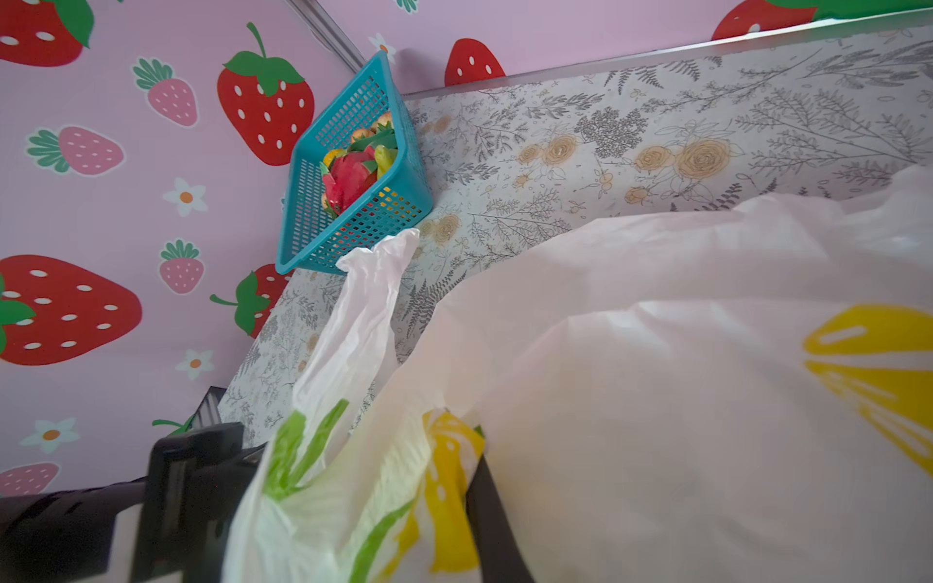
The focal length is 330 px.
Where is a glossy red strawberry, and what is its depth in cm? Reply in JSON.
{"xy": [267, 98], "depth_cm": 64.2}
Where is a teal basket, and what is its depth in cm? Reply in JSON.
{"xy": [367, 92], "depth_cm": 62.7}
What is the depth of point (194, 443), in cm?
15.5
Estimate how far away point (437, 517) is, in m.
0.072
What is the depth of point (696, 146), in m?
0.298
